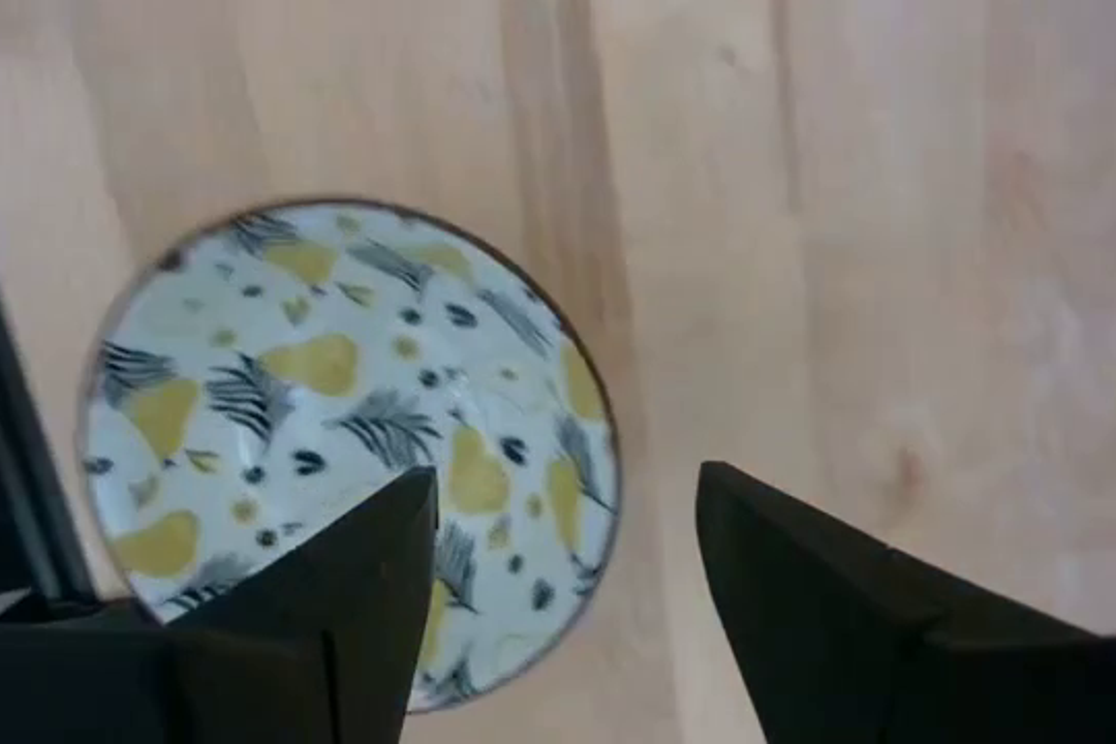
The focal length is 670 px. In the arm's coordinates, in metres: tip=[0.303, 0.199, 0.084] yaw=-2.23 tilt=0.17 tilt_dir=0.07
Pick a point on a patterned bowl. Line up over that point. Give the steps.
Patterned bowl: pixel (337, 424)
Spot straight below the gripper: (567, 377)
Offset right in the image: about -0.063 m
Offset up in the image: about -0.013 m
Image right, in the arm's axes = (cos(yaw), sin(yaw)) = (cos(-2.23), sin(-2.23)) = (-0.612, -0.790)
Image up, in the arm's axes = (-sin(yaw), cos(yaw)) = (0.790, -0.612)
Move = offset right * image right + offset up * image up = -0.063 * (-0.612, -0.790) + (-0.013) * (0.790, -0.612) = (0.028, 0.058) m
New position = tip + move = (0.303, 0.199) + (0.028, 0.058) = (0.331, 0.257) m
Length of the move = sqrt(0.028^2 + 0.058^2) = 0.064 m
Lined up before the move (within 0.02 m)? 0.064 >= 0.02, so no
